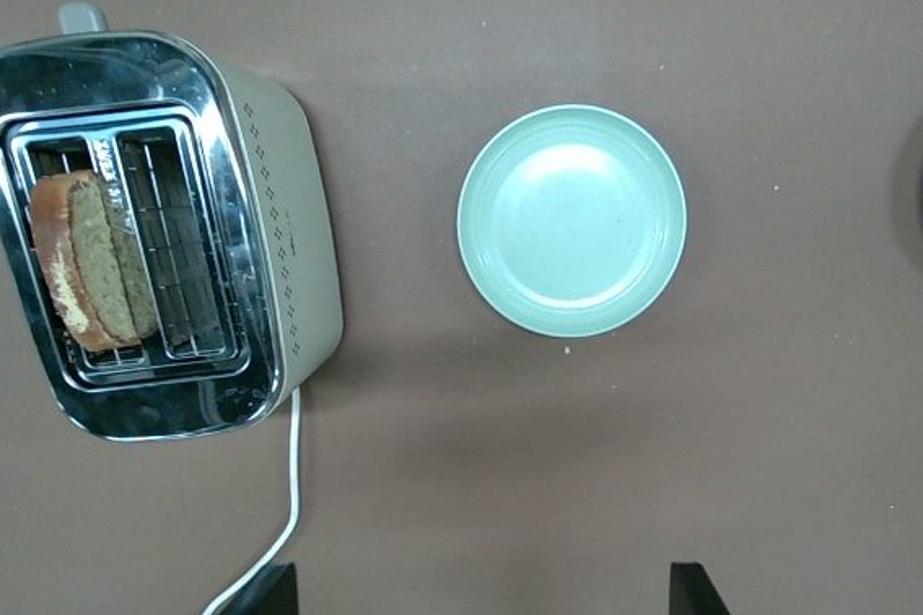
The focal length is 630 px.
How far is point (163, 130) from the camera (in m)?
0.369
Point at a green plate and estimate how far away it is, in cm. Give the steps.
Location: (572, 220)
Opposite edges: (489, 303), (654, 139)
Size in the image = sqrt((654 - 489)^2 + (303 - 139)^2) = 233 px
Actual size: about 20.0 cm
Distance = focal length * actual size / size in the image = 630 * 20.0 / 233 = 54.1 cm
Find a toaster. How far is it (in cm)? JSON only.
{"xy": [161, 235], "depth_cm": 40.2}
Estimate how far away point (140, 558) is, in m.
0.630
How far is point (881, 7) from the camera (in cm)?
53.7
